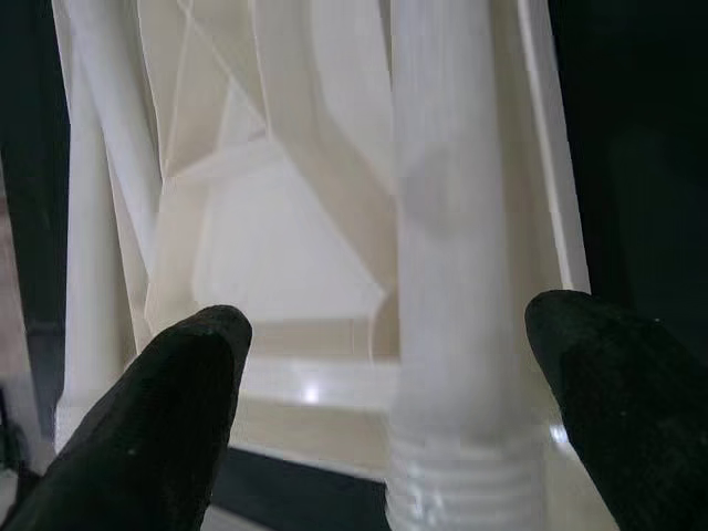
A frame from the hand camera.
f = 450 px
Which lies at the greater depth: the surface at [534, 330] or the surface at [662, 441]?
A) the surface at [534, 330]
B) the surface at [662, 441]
A) the surface at [534, 330]
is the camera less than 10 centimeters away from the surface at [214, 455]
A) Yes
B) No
A) Yes
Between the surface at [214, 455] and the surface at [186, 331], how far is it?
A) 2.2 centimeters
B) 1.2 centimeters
A) 2.2 centimeters
